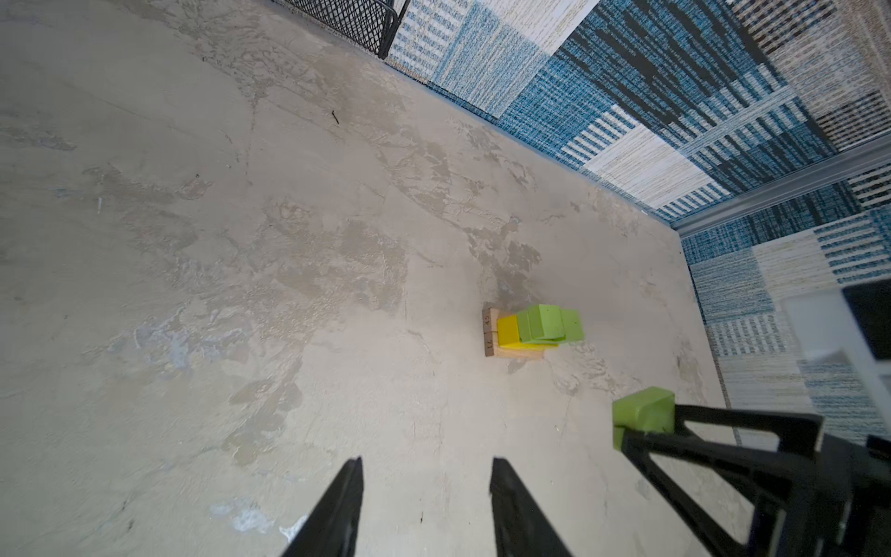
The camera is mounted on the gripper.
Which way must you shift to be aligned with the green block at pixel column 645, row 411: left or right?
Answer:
right
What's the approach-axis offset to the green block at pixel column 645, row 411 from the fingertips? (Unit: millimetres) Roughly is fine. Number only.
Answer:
81
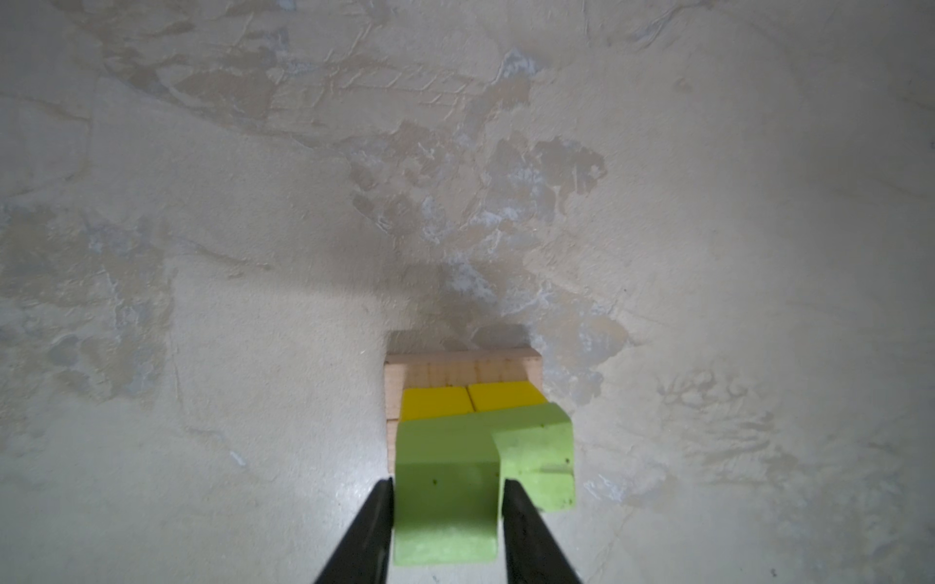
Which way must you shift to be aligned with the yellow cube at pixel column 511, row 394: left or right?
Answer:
right
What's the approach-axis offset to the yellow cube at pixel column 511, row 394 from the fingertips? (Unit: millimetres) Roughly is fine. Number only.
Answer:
43
